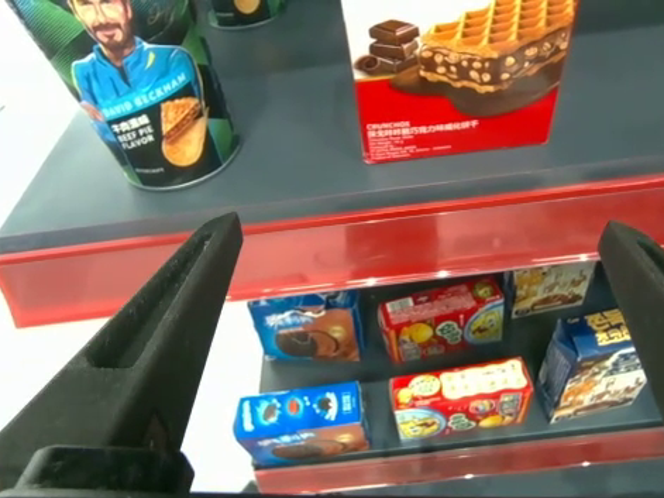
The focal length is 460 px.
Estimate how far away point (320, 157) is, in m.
0.244
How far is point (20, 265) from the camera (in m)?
0.219
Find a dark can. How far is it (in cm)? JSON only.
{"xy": [124, 50], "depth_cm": 18.9}
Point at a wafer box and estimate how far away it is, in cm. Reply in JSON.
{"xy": [457, 58], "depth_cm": 19.5}
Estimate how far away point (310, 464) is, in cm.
49.8
